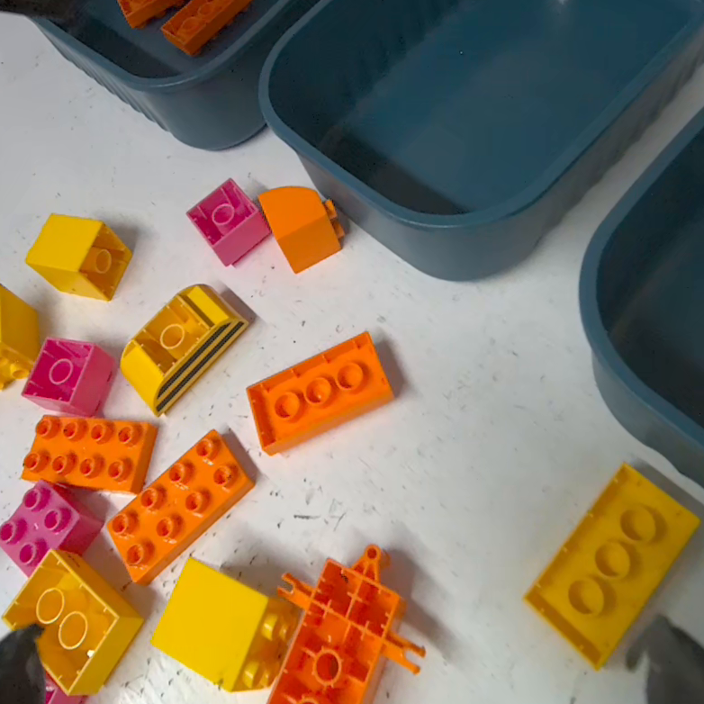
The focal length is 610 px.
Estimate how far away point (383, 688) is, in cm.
23.2
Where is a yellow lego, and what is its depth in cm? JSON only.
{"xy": [615, 559], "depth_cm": 22.5}
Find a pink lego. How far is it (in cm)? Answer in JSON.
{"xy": [231, 225], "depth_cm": 33.1}
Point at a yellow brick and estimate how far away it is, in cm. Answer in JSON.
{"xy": [81, 256], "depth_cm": 33.3}
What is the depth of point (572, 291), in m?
0.29
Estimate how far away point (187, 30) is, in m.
0.42
